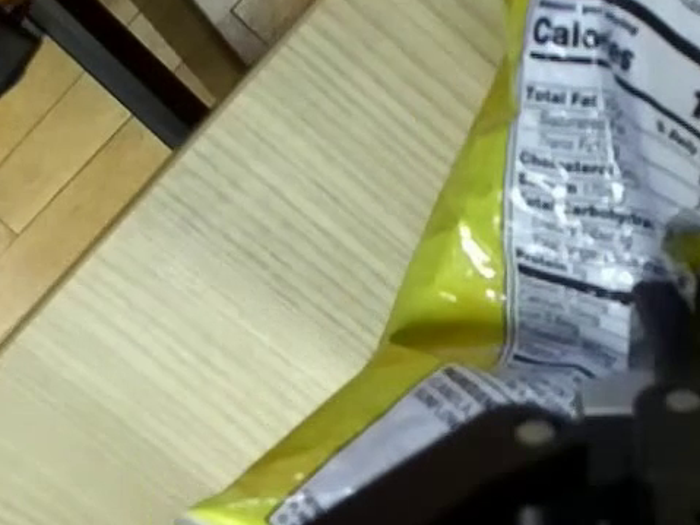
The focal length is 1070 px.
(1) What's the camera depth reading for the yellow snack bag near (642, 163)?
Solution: About 162mm.
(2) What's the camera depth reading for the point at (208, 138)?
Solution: About 270mm.
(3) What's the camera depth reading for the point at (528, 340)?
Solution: About 174mm.
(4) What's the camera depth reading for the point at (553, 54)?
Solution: About 164mm.
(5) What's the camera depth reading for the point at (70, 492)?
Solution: About 325mm.
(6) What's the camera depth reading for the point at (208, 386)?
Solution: About 303mm.
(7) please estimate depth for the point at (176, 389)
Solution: About 304mm.
